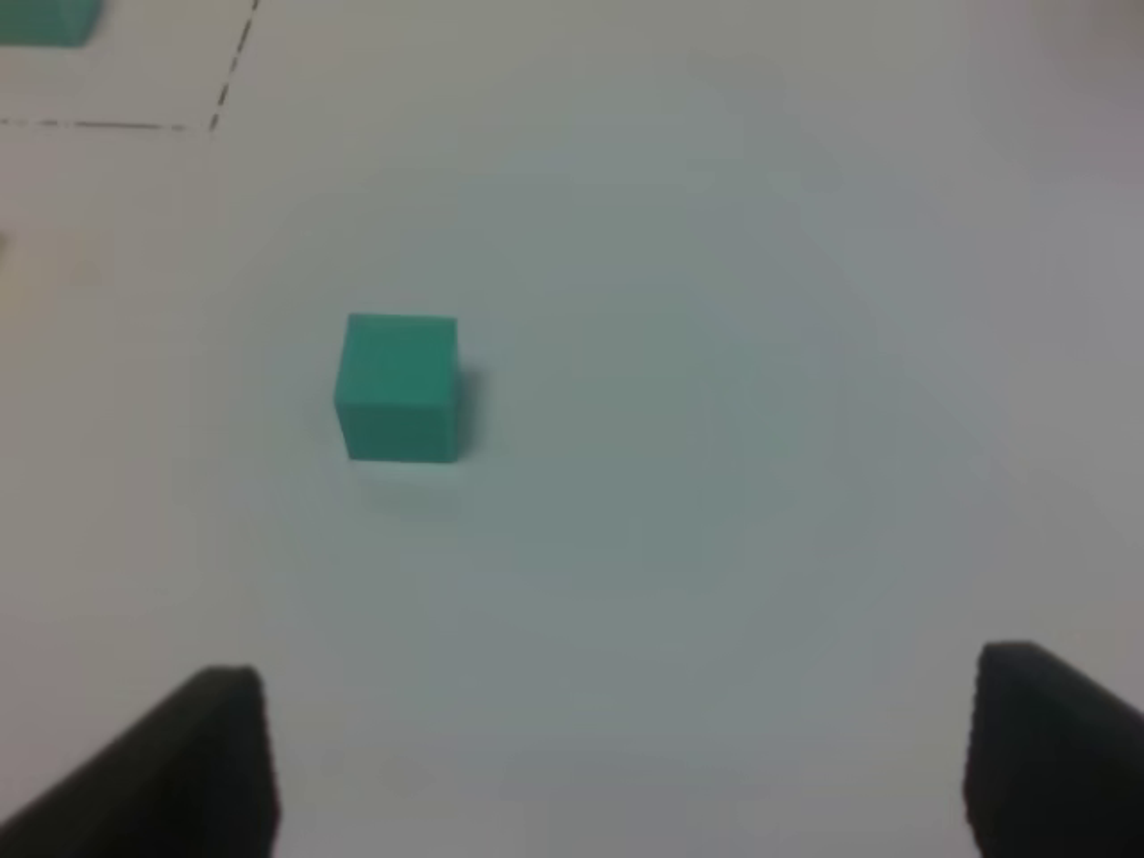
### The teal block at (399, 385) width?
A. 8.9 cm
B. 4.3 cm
B.

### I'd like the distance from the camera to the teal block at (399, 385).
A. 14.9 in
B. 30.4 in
A.

